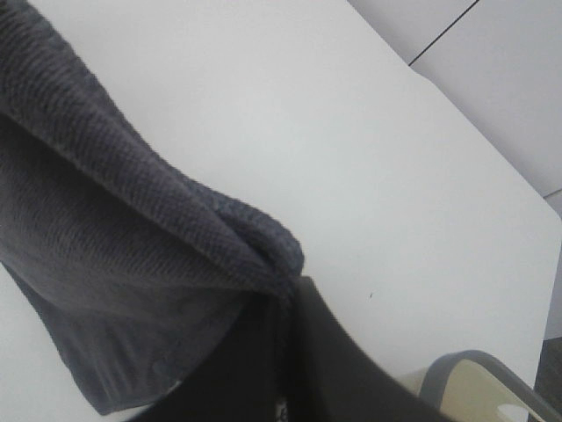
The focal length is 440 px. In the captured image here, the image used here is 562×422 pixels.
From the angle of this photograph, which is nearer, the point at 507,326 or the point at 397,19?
the point at 507,326

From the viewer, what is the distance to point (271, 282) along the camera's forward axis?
0.348ft

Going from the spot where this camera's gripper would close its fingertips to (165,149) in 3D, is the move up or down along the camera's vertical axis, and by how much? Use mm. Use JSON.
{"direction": "up", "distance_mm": 83}

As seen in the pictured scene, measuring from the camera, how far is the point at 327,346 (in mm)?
83

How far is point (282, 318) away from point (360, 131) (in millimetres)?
609

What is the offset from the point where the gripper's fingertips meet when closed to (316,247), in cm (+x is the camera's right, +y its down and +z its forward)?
(4.4, 3.3, 42.5)

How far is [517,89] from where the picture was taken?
78.1 centimetres

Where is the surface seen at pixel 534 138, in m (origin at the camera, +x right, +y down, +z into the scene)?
(0.468, -0.106, 0.821)

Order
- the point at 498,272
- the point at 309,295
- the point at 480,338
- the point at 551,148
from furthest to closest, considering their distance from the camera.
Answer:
the point at 551,148, the point at 498,272, the point at 480,338, the point at 309,295

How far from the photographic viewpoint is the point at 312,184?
1.930 ft

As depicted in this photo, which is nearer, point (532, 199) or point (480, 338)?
point (480, 338)

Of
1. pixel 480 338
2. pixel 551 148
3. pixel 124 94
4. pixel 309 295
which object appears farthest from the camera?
pixel 551 148

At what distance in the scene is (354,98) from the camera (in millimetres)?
717

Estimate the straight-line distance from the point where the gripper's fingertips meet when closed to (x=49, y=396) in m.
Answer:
0.318

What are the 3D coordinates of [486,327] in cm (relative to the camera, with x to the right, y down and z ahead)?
(29.6, 18.9, 63.9)

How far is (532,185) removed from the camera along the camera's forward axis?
2.884ft

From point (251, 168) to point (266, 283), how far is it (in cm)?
44.7

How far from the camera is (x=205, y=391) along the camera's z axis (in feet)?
0.222

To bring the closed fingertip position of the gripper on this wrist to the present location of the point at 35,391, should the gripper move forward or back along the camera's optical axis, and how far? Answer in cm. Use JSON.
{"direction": "forward", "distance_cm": 22.5}

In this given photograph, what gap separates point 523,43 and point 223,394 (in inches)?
32.59

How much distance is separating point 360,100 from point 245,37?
0.211 meters

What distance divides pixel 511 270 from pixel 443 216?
15.1 centimetres

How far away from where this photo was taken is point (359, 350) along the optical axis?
3.27 inches

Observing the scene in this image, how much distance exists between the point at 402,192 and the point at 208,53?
1.148ft

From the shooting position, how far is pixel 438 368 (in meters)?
0.315

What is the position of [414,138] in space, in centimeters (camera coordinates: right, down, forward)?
(22.7, -9.8, 75.2)

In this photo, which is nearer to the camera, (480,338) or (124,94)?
(124,94)
